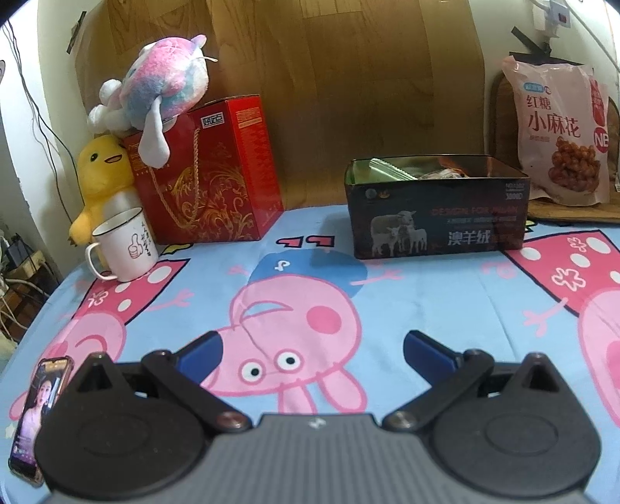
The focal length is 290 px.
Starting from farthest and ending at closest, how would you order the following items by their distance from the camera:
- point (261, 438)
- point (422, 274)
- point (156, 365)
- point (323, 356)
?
point (422, 274) > point (323, 356) > point (156, 365) > point (261, 438)

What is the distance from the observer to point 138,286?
0.336m

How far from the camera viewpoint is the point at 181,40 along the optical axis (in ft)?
0.942

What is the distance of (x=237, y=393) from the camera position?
7.44 inches

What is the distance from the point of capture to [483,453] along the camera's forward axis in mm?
43

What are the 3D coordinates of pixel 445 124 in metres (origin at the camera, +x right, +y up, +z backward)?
(0.204, 0.225, -0.386)

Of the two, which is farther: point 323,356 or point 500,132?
point 500,132

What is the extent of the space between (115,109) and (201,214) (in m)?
0.223

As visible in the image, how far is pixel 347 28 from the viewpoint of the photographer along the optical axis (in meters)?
0.312

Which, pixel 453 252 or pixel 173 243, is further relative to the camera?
pixel 173 243

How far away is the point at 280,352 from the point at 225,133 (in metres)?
0.262

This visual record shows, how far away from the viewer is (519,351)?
169mm

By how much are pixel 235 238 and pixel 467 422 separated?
1.266 feet

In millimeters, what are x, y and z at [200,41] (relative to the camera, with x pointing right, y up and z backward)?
(-177, 341, -312)

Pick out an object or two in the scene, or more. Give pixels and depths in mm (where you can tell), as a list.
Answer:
- white mug [126,244]: 332 mm
- phone [37,418]
- large pink snack bag [558,131]
- pastel plush [154,92]: 273 mm
- red gift box [209,174]: 348 mm
- yellow duck plush [103,174]: 334 mm

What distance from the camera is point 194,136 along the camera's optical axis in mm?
318

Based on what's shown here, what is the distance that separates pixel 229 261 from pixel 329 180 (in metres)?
0.221

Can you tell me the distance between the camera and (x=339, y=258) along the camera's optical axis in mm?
314
